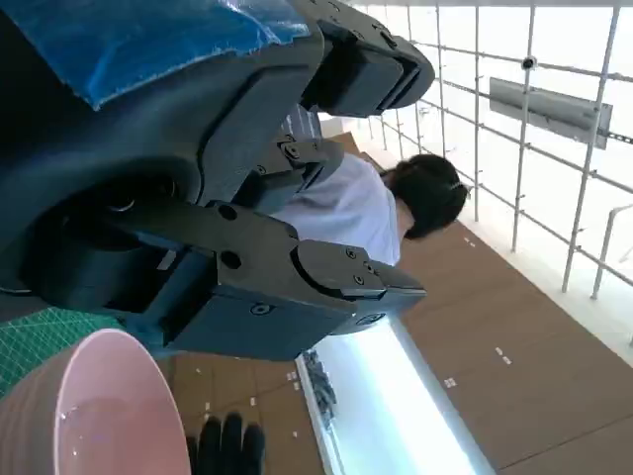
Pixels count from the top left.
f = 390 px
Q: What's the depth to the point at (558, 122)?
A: 8.3 feet
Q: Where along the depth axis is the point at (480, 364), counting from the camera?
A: 6.6 feet
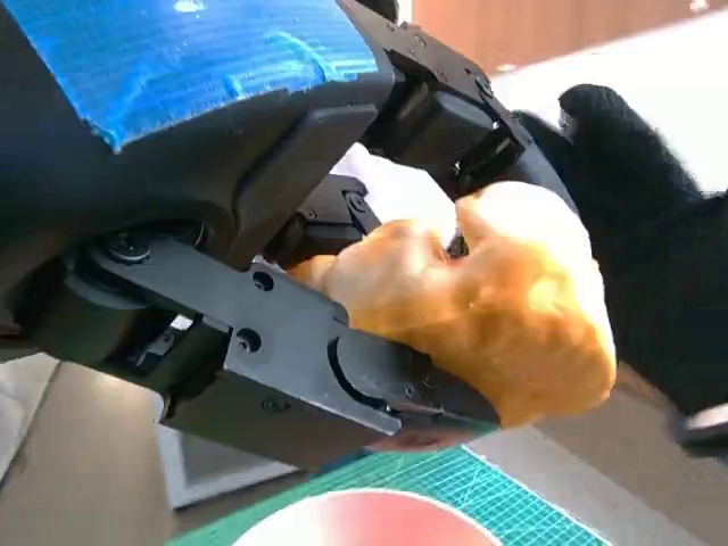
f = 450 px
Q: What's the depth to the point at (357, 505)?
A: 1.1 feet
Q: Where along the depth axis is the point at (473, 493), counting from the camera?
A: 1.5 feet
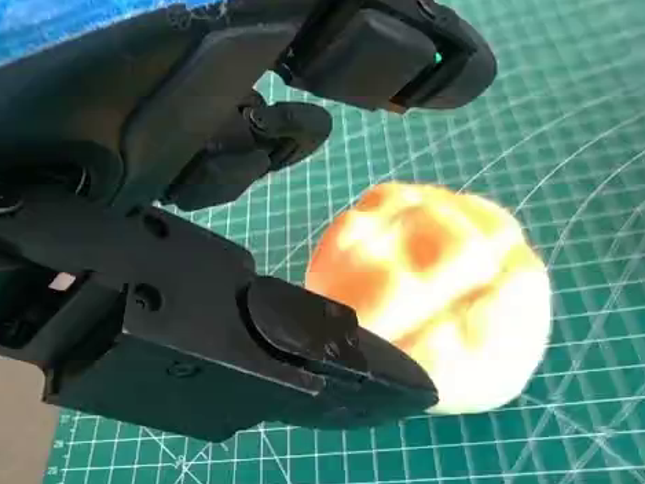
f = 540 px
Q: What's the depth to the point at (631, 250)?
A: 0.6 feet
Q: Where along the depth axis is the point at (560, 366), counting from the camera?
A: 0.6 feet
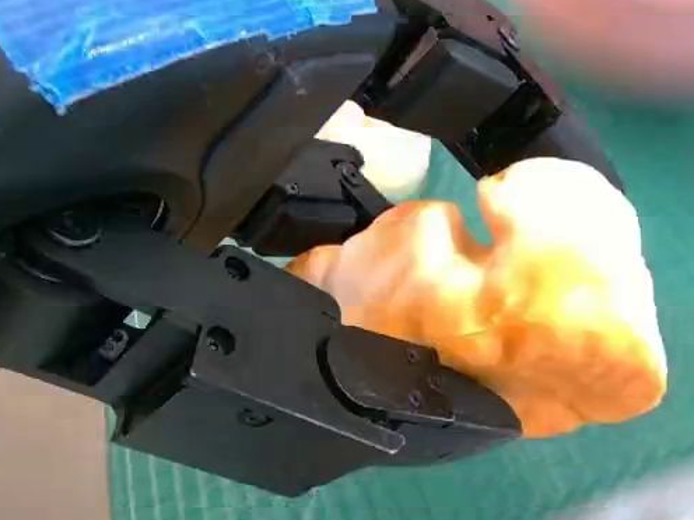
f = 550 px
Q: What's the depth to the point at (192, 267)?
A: 0.2 feet
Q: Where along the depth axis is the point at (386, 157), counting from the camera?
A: 0.8 feet
